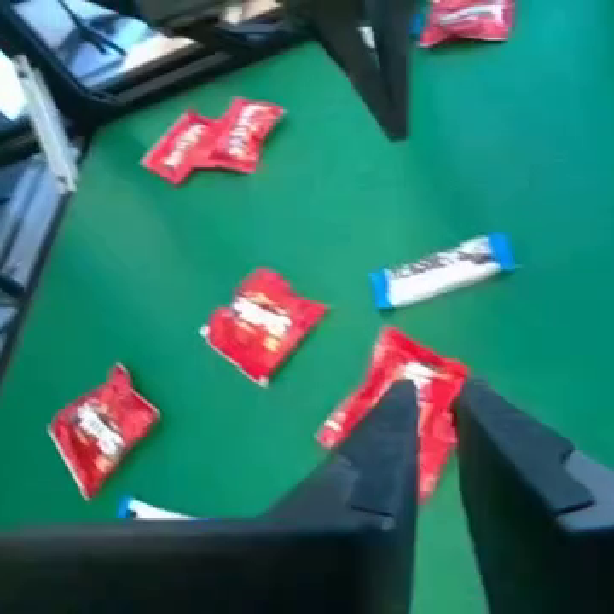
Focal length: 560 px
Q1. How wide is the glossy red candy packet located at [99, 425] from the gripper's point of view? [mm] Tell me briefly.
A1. I'd say 72 millimeters.

